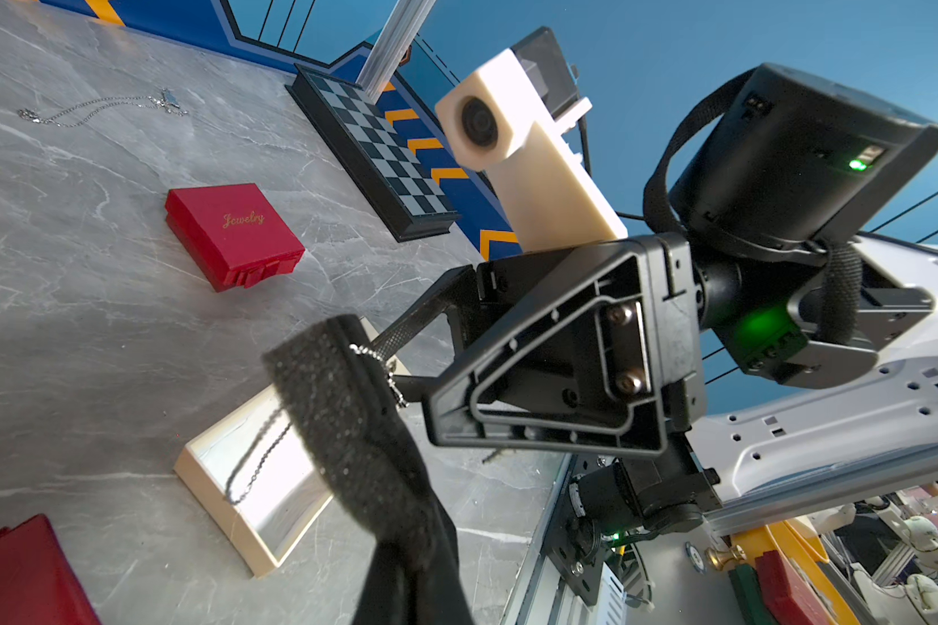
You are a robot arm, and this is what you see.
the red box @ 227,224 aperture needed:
8.6 cm
